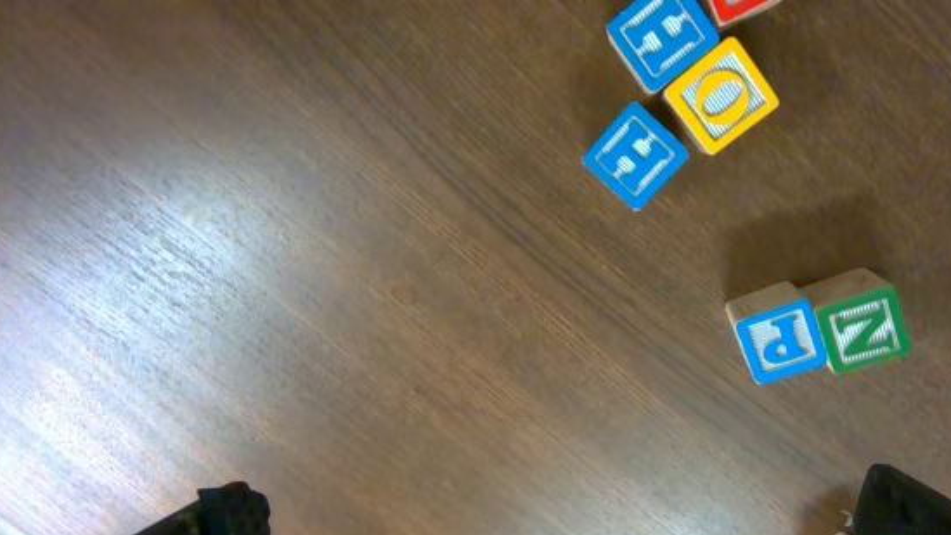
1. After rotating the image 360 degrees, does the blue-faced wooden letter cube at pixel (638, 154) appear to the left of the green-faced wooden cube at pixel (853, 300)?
Yes.
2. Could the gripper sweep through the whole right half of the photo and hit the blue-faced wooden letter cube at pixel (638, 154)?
Yes.
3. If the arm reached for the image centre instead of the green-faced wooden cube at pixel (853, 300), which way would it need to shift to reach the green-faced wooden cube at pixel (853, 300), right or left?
Right.
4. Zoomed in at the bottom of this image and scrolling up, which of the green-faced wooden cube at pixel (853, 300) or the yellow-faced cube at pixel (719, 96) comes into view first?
The green-faced wooden cube.
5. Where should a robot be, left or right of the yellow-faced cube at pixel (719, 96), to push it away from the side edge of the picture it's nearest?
Right.
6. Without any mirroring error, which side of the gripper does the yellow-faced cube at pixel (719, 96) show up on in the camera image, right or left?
Right.
